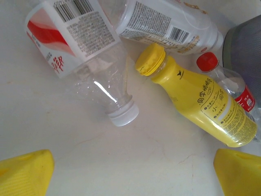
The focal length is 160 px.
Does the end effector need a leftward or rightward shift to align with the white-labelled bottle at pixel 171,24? right
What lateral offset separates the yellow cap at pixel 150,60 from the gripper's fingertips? 0.8 inches right
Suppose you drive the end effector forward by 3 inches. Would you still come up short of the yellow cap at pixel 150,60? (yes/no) yes
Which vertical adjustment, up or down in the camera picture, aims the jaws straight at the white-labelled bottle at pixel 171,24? up
